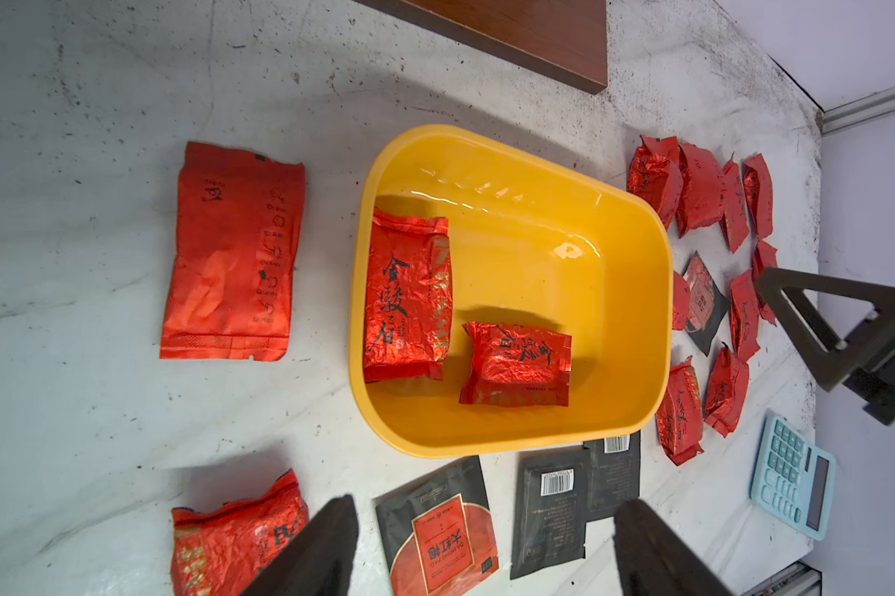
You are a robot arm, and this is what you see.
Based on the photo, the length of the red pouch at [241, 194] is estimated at 0.103 m.
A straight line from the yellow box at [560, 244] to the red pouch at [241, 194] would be 0.228 m long.
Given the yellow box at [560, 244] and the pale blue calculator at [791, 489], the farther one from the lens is the pale blue calculator.
